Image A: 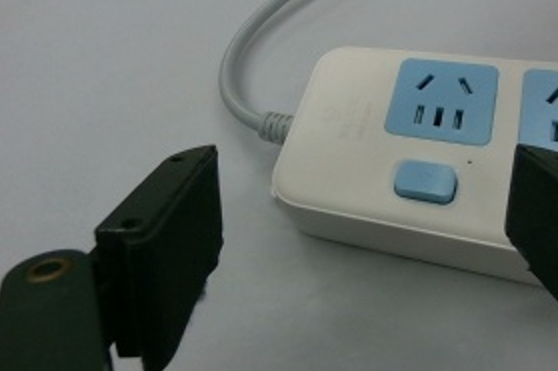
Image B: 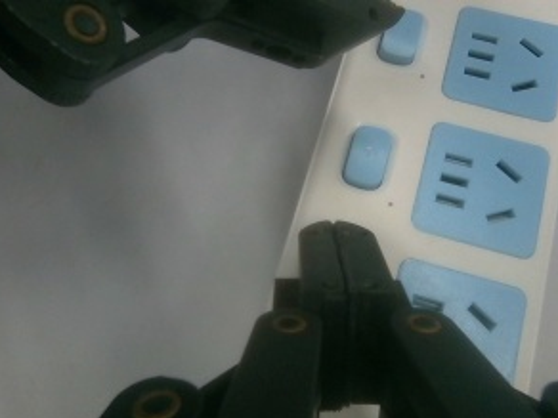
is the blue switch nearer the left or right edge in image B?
right

